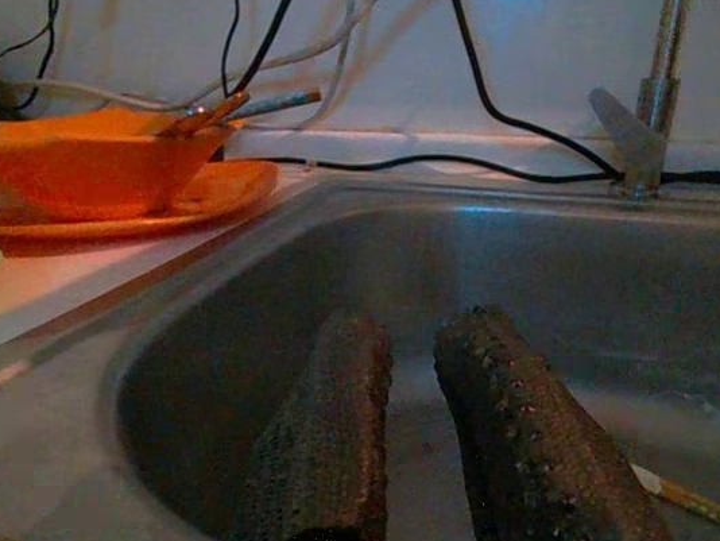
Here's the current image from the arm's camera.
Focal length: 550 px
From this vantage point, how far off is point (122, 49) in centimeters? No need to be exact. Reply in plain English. Close to 57 cm.
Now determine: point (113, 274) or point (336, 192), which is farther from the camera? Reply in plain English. Looks like point (336, 192).
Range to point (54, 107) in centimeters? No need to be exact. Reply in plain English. Depth: 63 cm.
